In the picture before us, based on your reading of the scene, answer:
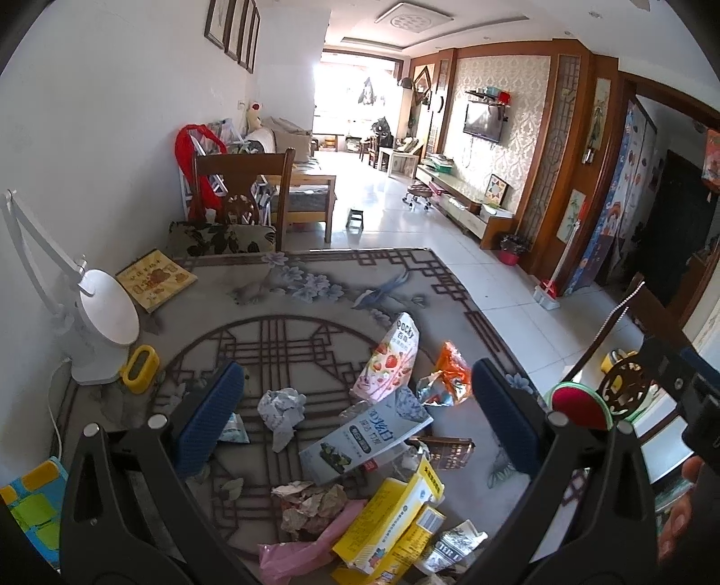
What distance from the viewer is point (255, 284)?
22.91 inches

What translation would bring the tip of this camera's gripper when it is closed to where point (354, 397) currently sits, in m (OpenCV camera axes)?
(-0.005, 0.138, 0.261)

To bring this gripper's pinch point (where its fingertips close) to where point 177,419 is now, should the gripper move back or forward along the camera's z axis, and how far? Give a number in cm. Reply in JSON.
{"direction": "back", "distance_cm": 6.6}

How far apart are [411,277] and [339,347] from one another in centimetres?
29.0

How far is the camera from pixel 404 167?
446.2cm

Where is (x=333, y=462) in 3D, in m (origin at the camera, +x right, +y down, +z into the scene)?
(-0.027, 0.194, 0.251)

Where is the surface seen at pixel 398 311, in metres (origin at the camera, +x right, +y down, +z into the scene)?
(0.083, 0.060, 0.565)

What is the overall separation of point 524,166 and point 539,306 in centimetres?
144.7

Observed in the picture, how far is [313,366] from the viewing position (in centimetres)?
43.1

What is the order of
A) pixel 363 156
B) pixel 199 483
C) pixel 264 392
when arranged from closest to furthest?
1. pixel 199 483
2. pixel 264 392
3. pixel 363 156

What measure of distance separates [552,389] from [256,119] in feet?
10.91

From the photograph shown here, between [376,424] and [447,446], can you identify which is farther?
[447,446]

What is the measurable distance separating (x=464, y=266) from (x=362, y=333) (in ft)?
6.68

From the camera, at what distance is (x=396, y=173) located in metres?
4.54

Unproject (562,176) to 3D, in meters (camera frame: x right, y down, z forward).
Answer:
(1.778, -0.923, 1.786)

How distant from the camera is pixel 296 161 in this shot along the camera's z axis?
125.52 inches

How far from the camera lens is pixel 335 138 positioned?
5.24 meters

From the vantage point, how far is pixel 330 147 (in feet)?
17.61

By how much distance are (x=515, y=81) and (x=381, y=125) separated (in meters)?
3.01

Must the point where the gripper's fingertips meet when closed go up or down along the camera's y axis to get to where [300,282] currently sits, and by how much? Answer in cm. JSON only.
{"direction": "up", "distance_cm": 3.5}

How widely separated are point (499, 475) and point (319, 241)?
2.17m

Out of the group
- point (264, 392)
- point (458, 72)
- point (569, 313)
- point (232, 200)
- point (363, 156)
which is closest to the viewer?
point (264, 392)

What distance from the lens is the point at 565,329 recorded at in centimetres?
172.0

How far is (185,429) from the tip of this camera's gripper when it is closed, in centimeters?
8.6

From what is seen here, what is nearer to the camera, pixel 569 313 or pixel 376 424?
pixel 376 424

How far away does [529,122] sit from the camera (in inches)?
81.60
